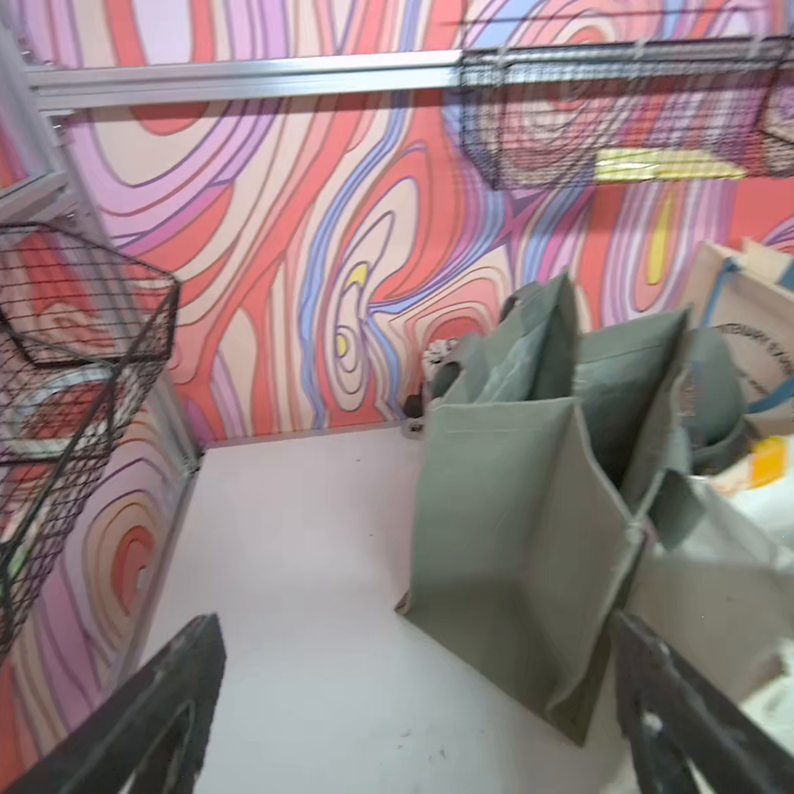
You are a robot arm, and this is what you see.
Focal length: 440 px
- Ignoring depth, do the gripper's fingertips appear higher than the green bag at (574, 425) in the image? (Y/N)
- N
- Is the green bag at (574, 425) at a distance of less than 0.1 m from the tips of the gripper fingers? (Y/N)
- N
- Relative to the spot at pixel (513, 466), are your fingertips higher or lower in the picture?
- lower
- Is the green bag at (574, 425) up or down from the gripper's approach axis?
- down
